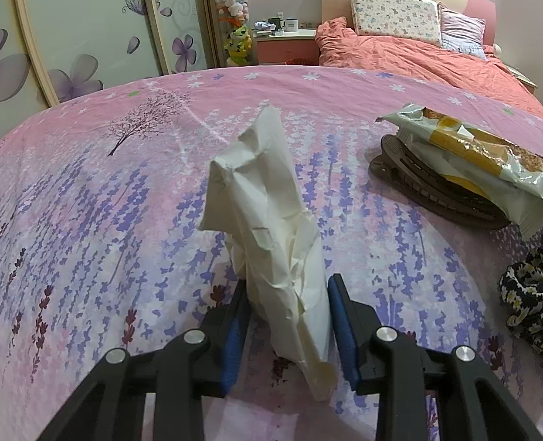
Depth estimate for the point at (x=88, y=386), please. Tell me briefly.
5.0 cm from the camera.
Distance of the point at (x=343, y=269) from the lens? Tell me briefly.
Roughly 13.2 cm from the viewpoint.
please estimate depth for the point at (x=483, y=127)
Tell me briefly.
Approximately 21.7 cm.
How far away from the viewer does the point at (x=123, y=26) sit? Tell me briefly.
86.8 cm or so.
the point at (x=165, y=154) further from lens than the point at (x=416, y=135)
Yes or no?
yes
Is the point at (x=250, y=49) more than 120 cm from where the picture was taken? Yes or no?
yes
